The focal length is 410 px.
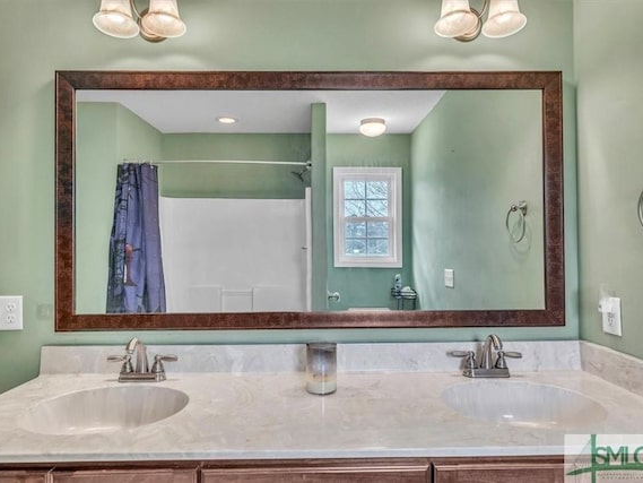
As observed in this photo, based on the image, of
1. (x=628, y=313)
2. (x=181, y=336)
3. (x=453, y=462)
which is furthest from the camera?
(x=181, y=336)

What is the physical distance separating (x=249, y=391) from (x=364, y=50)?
134cm

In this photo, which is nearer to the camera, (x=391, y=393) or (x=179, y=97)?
(x=391, y=393)

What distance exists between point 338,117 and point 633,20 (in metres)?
0.99

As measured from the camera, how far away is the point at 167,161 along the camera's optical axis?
63.2 inches

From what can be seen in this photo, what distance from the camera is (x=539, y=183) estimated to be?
1.62m

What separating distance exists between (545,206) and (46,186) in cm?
192

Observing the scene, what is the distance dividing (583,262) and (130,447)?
1.63m

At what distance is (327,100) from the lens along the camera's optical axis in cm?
162

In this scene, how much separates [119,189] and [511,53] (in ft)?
5.35

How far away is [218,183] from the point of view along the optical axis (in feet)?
5.28

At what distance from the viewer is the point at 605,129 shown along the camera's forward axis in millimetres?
1436

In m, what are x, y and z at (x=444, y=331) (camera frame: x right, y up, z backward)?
(0.48, -0.35, -1.60)

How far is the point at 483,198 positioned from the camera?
1637 millimetres

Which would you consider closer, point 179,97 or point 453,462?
point 453,462

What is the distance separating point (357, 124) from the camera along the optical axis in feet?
5.32

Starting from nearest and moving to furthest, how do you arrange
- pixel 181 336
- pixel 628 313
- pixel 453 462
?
pixel 453 462 < pixel 628 313 < pixel 181 336

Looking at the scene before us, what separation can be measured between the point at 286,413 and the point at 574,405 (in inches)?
36.6

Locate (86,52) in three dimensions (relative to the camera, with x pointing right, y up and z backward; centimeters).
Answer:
(-91, 73, -158)

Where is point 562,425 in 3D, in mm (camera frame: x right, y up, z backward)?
(788, -603, -1350)

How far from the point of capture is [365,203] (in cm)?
162

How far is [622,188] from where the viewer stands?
4.43ft

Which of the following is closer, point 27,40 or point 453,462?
point 453,462
